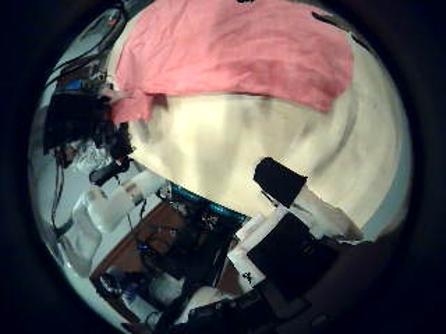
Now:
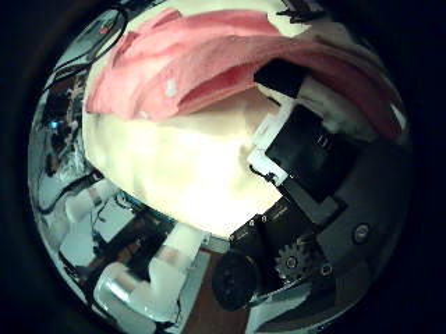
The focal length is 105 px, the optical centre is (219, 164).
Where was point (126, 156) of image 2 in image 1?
[209, 143]
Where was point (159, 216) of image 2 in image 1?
[224, 213]
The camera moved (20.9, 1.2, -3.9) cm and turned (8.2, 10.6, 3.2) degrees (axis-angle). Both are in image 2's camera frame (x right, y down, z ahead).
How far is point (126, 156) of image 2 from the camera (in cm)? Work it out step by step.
Match in image 1: (209, 143)
Lens distortion: too large to triangulate
Depth ≈ 23.8 cm
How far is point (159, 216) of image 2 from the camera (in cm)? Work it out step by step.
Match in image 1: (224, 213)
Lens distortion: too large to triangulate
Depth ≈ 36.7 cm
